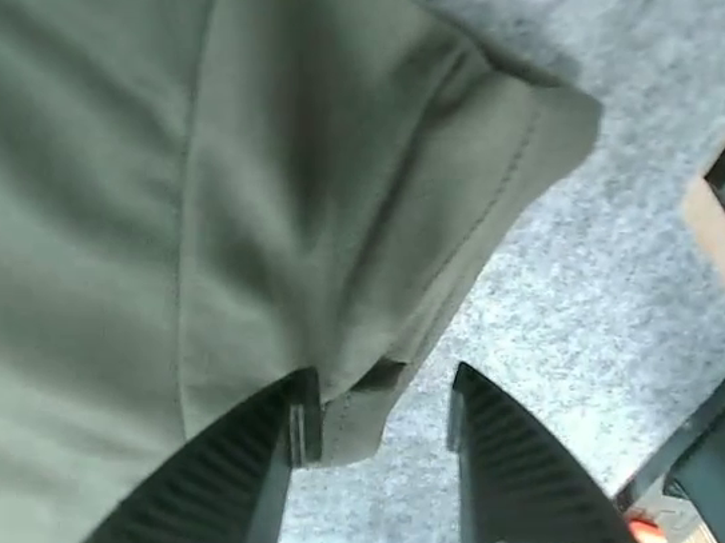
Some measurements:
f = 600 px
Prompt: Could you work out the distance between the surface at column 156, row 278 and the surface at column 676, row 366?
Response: Roughly 152 mm in a straight line.

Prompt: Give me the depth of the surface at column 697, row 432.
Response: Close to 199 mm.

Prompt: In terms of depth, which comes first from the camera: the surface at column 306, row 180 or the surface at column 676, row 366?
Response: The surface at column 306, row 180, it seems.

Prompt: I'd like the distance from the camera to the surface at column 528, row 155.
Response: It's 128 mm away.

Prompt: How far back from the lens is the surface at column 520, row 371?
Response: 178 mm.

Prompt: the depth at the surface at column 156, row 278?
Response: I'd say 148 mm.

